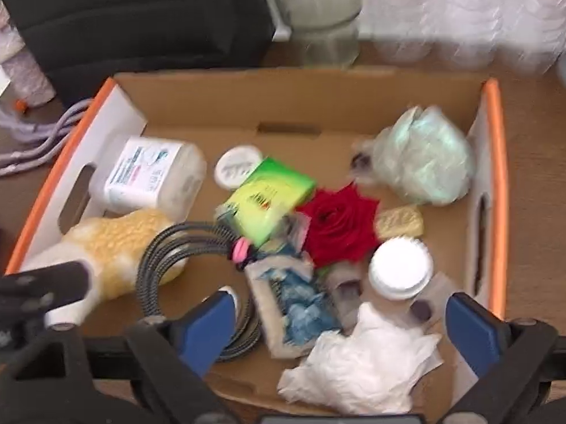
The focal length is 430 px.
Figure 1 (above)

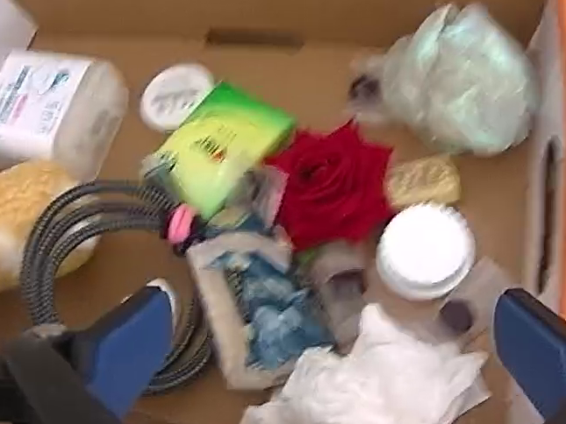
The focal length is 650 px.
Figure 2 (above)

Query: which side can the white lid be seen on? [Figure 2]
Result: right
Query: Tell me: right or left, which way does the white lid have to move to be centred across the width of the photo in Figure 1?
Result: left
